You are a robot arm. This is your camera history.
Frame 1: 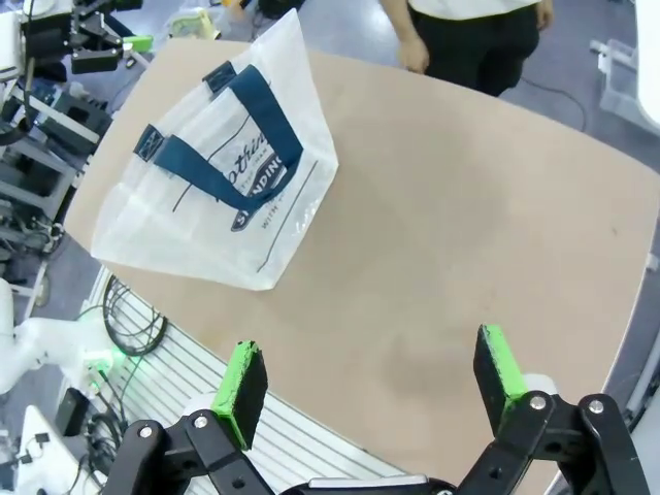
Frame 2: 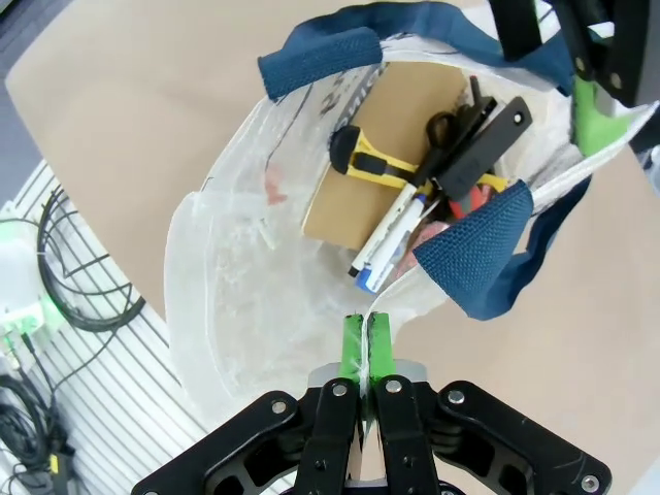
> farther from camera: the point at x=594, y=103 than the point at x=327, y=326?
No.
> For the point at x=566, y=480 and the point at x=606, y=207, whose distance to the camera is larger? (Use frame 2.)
The point at x=606, y=207.
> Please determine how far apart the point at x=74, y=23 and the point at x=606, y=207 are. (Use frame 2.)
~76 cm.
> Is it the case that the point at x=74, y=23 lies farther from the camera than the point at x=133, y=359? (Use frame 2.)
No.
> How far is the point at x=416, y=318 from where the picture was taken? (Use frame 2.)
~38 cm.
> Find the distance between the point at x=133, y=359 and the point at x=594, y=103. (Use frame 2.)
~63 cm.
